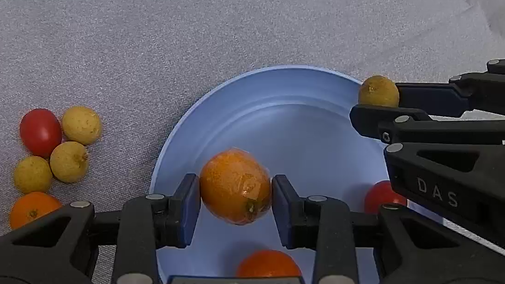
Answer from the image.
Operator: If the picture were mirrored vertically, on which side of the red tomato located at (40, 131) would the orange located at (235, 185) show up, right or left?
A: right
B: left
Robot: A: right
Operator: If you cropped inward from the left edge of this photo, which would be cut off first, the orange located at (235, 185) or the red tomato located at (40, 131)?
A: the red tomato
B: the orange
Robot: A: the red tomato
